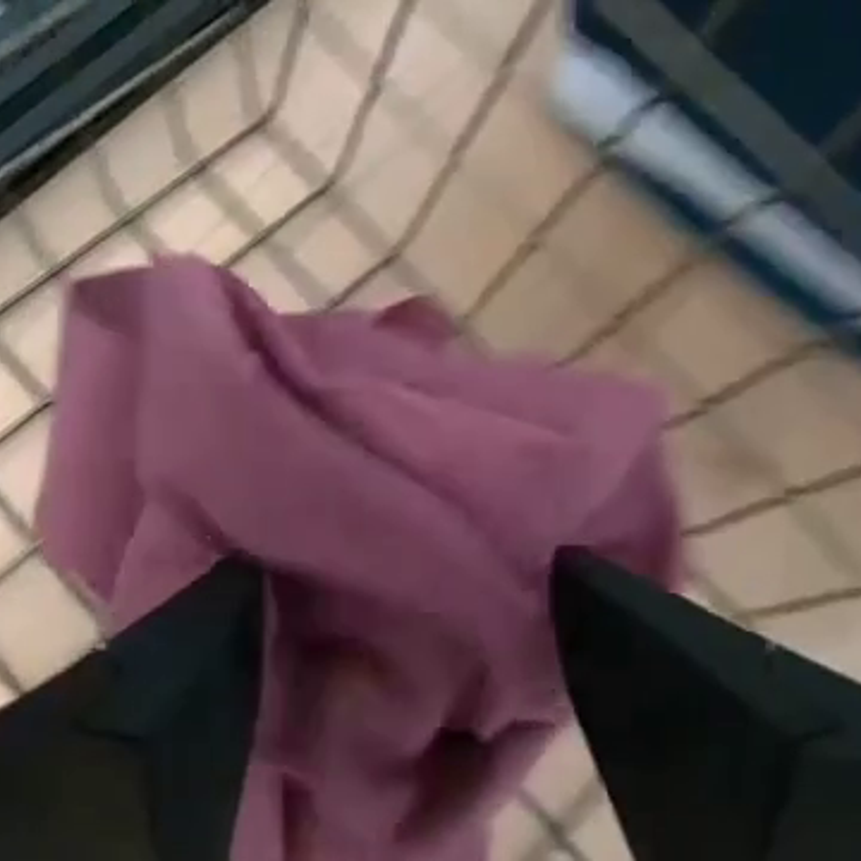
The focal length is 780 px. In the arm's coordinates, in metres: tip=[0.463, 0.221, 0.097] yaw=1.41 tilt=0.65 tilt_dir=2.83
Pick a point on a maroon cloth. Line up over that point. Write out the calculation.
Maroon cloth: at (362, 517)
Going straight down, the gripper lands at: (402, 573)
Error right in the picture ≈ -0.008 m
Error up in the picture ≈ 0.006 m
Picture right, in the arm's axes = (cos(yaw), sin(yaw)) = (cos(1.41), sin(1.41)) = (0.160, 0.987)
Picture up, in the arm's axes = (-sin(yaw), cos(yaw)) = (-0.987, 0.160)
Move = error right · picture right + error up · picture up = -0.008 · (0.160, 0.987) + 0.006 · (-0.987, 0.160) = (-0.007, -0.007) m
Goal = tip + move = (0.463, 0.221) + (-0.007, -0.007) = (0.456, 0.214) m
Length of the move = √((-0.007)² + (-0.007)²) = 0.010 m
Lined up before moving (within 0.02 m)? 0.010 < 0.02, so yes
